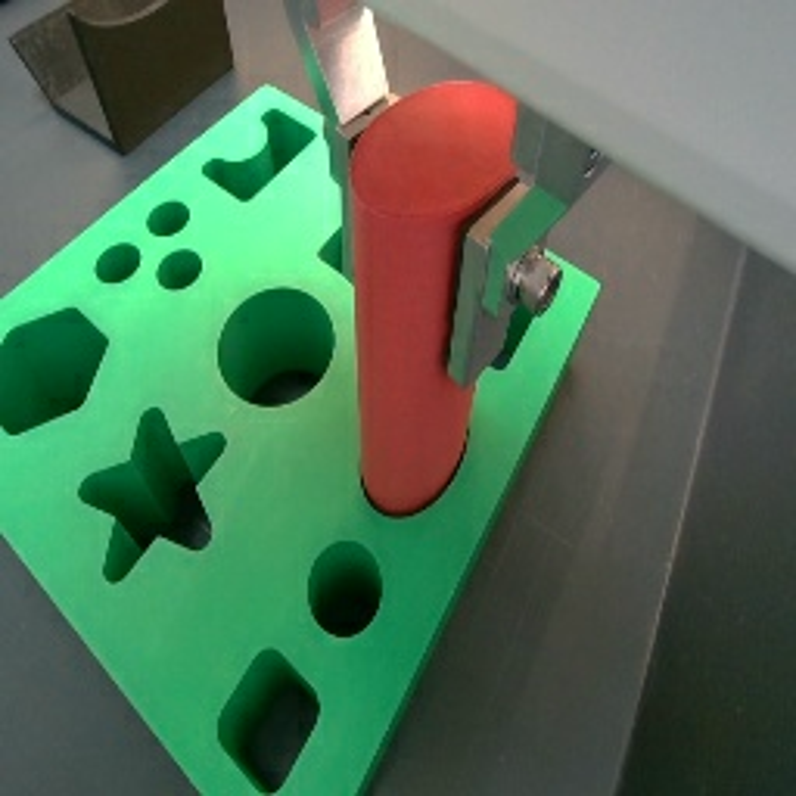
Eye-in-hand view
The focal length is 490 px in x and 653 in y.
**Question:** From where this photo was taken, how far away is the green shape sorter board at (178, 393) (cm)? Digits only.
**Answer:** 21.1

